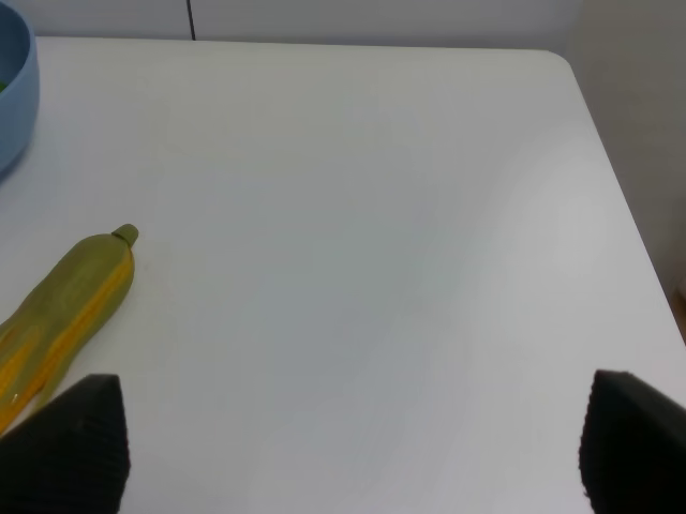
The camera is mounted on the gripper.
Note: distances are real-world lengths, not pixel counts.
What's the as-the-crow-flies distance from point column 168, row 499 to point column 322, row 30? Round it.
About 48 centimeters.
Find the depth of point column 445, row 318. Round it.
About 47 centimeters.
Say the depth of point column 322, row 30. Round it.
About 67 centimeters.
Along the viewing direction, how far away is point column 408, row 348? Round it.
About 45 centimeters.
Is point column 168, row 499 located more distant from the camera compared to point column 102, row 310? True or false?
False.
